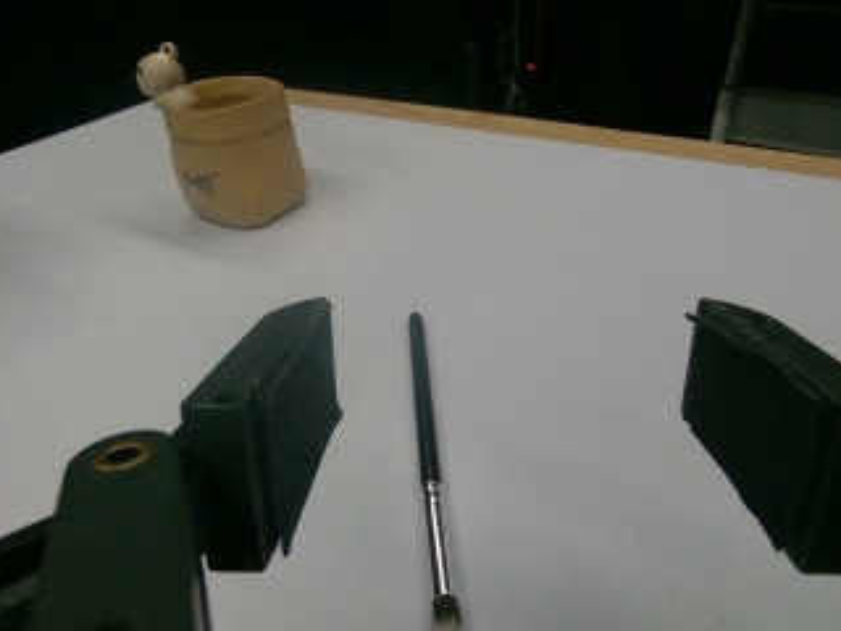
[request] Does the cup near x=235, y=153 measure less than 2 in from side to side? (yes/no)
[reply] no
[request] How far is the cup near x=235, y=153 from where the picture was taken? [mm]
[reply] Estimated at 338 mm.
